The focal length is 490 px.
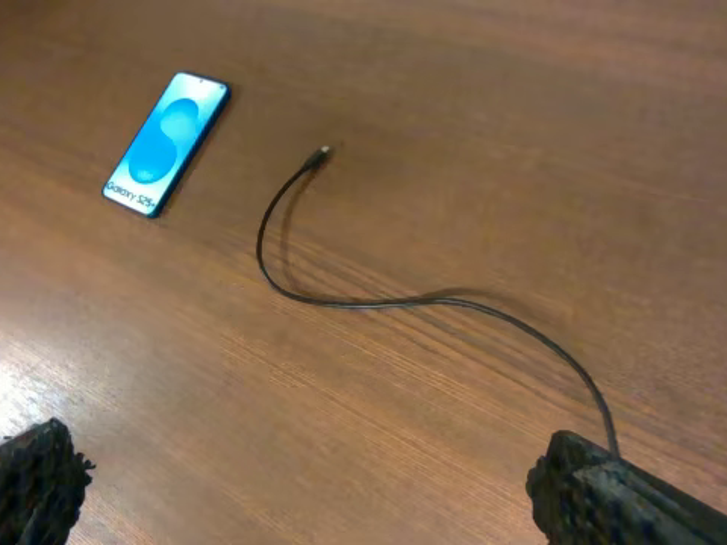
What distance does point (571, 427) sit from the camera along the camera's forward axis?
351 mm

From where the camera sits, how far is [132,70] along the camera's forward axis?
53.5 centimetres

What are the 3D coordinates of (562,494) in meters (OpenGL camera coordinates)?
(0.035, -0.040, -0.092)

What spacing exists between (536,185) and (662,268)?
10.7 cm

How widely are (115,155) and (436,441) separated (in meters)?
0.42

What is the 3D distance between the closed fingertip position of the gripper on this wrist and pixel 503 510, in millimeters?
295

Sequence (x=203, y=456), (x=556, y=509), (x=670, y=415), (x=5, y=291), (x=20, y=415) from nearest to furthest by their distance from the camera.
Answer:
(x=556, y=509) → (x=670, y=415) → (x=203, y=456) → (x=20, y=415) → (x=5, y=291)

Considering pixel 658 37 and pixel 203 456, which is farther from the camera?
pixel 658 37

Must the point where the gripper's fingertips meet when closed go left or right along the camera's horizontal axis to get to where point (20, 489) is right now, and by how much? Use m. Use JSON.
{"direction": "left", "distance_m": 0.044}

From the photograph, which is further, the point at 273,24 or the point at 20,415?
the point at 273,24

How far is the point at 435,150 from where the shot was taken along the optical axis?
0.44 m

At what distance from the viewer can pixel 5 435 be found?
0.42 meters

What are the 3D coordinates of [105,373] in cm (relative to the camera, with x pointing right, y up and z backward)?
(-23.2, -9.1, -41.9)

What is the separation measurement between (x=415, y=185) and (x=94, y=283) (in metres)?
0.32

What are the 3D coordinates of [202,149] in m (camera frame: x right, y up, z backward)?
(-0.163, 0.125, -0.481)

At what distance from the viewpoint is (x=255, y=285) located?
1.386 ft

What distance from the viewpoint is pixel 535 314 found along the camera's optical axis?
0.38 metres

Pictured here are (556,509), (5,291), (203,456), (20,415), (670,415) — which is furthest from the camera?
(5,291)

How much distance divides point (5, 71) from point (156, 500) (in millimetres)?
563

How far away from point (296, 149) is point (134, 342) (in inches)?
9.18

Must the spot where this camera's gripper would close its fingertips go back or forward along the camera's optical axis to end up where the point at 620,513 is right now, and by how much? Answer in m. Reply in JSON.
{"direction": "back", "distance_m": 0.019}

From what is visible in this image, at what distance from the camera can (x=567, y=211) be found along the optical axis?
1.314 ft

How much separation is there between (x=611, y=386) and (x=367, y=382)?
0.553 feet

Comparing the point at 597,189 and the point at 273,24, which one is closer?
the point at 597,189

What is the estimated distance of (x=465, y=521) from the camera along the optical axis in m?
0.34

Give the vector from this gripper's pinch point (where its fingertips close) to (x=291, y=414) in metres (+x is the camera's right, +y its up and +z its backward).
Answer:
(-0.047, -0.076, -0.288)

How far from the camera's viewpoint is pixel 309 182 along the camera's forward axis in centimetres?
44.7
